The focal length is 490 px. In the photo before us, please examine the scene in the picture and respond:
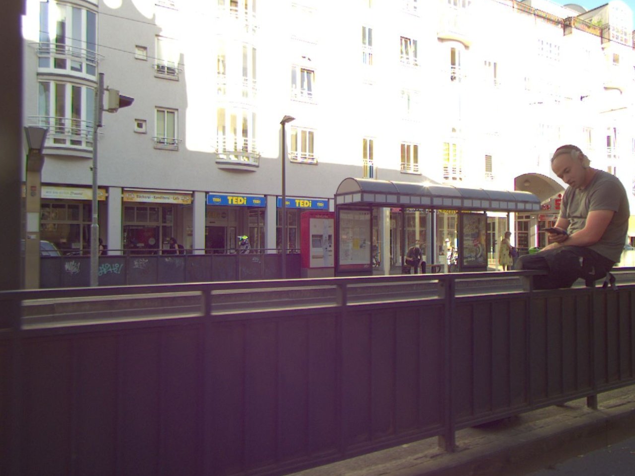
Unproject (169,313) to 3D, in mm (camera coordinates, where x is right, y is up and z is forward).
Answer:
(-2978, -1454, 9811)

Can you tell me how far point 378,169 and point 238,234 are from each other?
777 cm

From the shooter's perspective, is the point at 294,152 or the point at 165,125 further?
the point at 294,152

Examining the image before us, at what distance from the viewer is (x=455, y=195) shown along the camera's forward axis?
15552mm

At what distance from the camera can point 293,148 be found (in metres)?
22.7

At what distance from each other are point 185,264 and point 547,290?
34.1 feet

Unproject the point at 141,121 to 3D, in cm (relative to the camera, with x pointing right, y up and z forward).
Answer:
(-684, 435, 1879)

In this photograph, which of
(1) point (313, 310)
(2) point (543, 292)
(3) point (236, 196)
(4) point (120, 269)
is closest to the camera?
(2) point (543, 292)

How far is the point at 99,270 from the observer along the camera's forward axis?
1134cm

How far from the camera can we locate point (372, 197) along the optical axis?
13857 mm

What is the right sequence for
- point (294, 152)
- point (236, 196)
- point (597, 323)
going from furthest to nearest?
point (294, 152)
point (236, 196)
point (597, 323)

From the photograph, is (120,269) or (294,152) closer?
(120,269)

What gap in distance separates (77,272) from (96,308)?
212 cm

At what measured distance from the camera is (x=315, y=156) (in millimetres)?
22963

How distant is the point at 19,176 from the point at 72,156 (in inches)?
689

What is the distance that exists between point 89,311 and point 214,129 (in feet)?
41.0

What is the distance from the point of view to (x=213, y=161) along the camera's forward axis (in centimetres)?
2022

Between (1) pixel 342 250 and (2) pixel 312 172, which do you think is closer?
(1) pixel 342 250

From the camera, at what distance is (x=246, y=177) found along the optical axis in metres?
21.1

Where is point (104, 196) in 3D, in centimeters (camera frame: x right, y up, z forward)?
(-847, 158, 1921)

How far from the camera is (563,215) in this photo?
3.63 metres

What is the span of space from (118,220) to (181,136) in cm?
407

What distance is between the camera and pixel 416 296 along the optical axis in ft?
42.4
